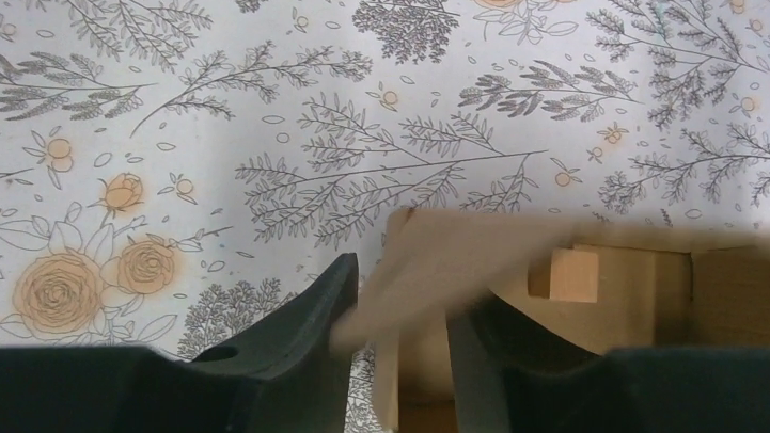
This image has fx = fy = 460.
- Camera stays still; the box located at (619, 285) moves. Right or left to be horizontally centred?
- Left
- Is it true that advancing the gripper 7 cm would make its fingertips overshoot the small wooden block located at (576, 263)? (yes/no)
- Yes
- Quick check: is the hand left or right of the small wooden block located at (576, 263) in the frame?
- Left
